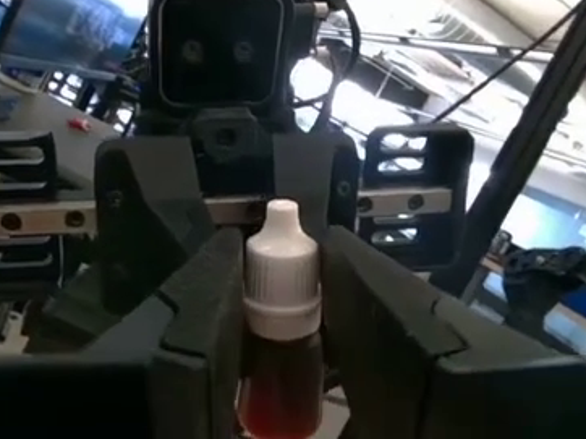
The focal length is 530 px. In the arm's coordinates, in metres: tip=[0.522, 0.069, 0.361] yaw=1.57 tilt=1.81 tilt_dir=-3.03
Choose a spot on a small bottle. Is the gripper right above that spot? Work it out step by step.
Small bottle: pixel (284, 268)
Where the gripper would land: (277, 244)
Error right in the picture ≈ 0.001 m
Error up in the picture ≈ -0.012 m
Picture right, in the arm's axes = (cos(yaw), sin(yaw)) = (cos(1.57), sin(1.57)) = (0.001, 1.000)
Picture up, in the arm's axes = (-sin(yaw), cos(yaw)) = (-1.000, 0.001)
Move = error right · picture right + error up · picture up = 0.001 · (0.001, 1.000) + (-0.012) · (-1.000, 0.001) = (0.012, 0.001) m
Goal = tip + move = (0.522, 0.069) + (0.012, 0.001) = (0.534, 0.070) m
Length of the move = √(0.012² + 0.001²) = 0.012 m
Lined up (within 0.02 m)? 0.012 < 0.02, so yes
